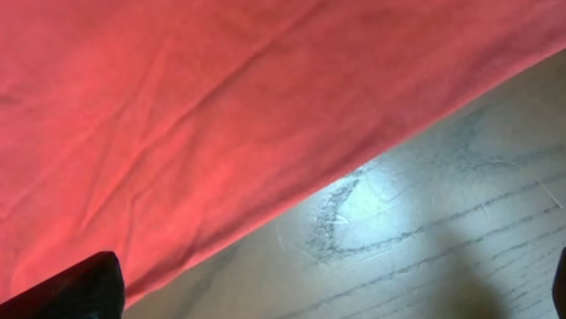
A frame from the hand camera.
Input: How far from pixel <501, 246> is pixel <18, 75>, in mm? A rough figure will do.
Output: 281 millimetres
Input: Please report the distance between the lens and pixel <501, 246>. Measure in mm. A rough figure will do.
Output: 248 millimetres
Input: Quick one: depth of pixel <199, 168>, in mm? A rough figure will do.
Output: 250 millimetres
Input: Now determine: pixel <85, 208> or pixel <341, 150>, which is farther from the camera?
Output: pixel <85, 208>
